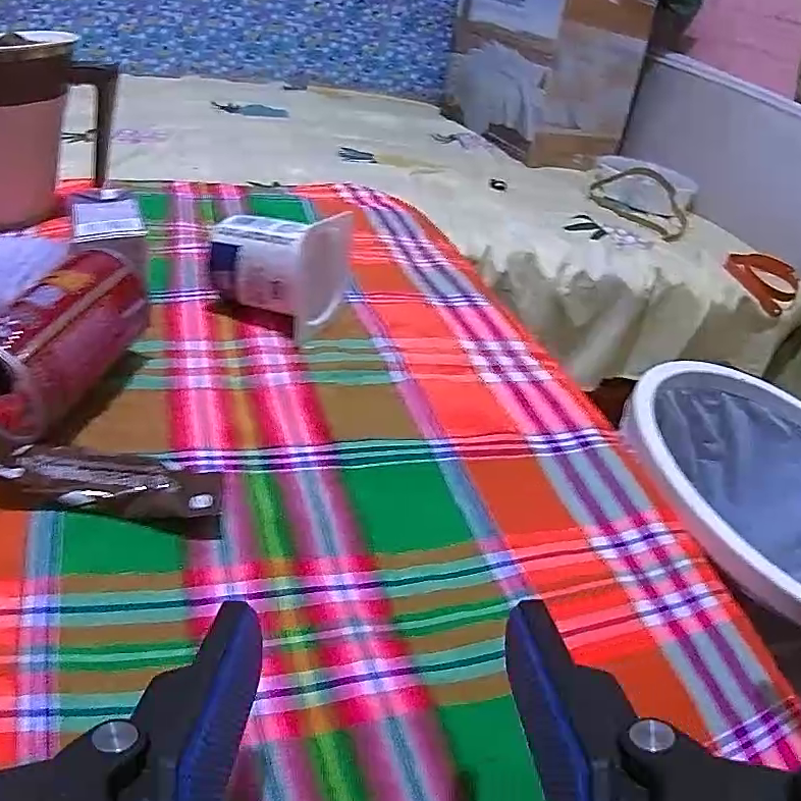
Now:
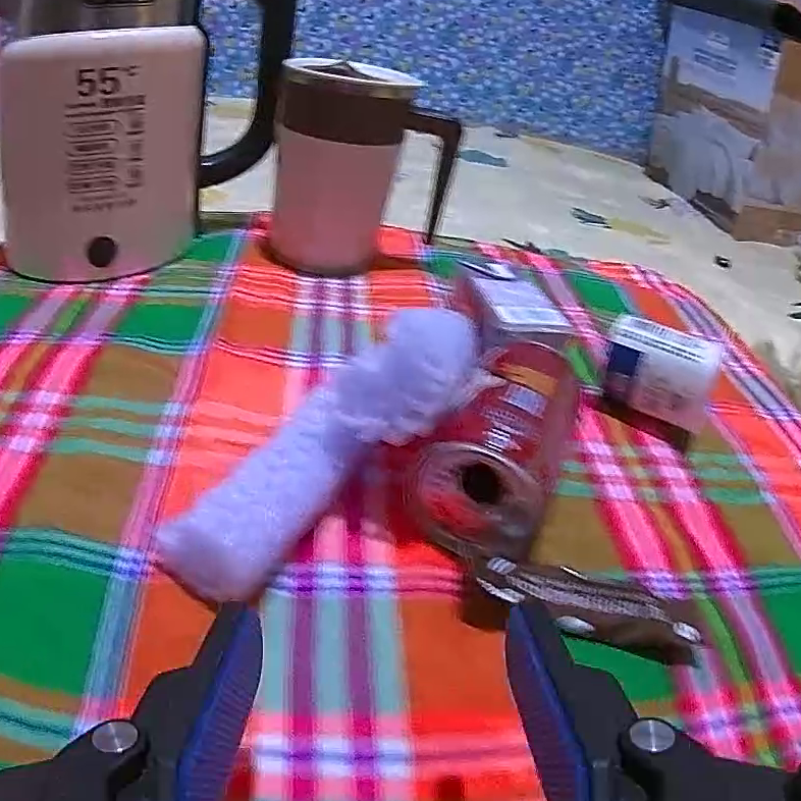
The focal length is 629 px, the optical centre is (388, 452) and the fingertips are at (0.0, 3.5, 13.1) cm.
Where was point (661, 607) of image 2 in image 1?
[175, 478]
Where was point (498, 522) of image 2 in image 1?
[19, 411]
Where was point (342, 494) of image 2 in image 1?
out of view
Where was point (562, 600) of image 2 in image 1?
[62, 476]
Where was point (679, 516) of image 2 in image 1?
[262, 398]
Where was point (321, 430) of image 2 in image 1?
out of view
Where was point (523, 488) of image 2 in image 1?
[20, 374]
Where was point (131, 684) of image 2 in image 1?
out of view
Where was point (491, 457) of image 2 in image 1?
out of view
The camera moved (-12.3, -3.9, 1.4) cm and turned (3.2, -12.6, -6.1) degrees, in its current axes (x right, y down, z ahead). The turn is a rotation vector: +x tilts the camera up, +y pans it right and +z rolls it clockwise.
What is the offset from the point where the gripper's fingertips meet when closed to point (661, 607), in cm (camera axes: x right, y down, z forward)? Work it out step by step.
Same point in image 1: (175, 478)
Lens distortion: too large to triangulate
Estimated depth ≈ 20.2 cm
Right of the camera ≈ 9.6 cm
Down from the camera ≈ 5.5 cm
From the fingertips = (right, down, depth) − fingertips = (9.6, 5.5, 20.2) − (0.0, 3.5, 13.1) = (9.6, 2.0, 7.1) cm
Between the fingers? no
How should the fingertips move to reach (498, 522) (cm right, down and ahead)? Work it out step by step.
Same point in image 1: (19, 411)
Lens distortion: too large to triangulate
Estimated depth ≈ 21.0 cm
Right of the camera = (x − centre x) × depth ÷ focal length = (498 − 388) × 21.0 ÷ 629 = 3.7 cm
Down from the camera = (y − centre y) × depth ÷ focal length = (522 − 452) × 21.0 ÷ 629 = 2.3 cm
From the fingertips = (right, down, depth) − fingertips = (3.7, 2.3, 21.0) − (0.0, 3.5, 13.1) = (3.7, -1.2, 7.9) cm
Between the fingers? no
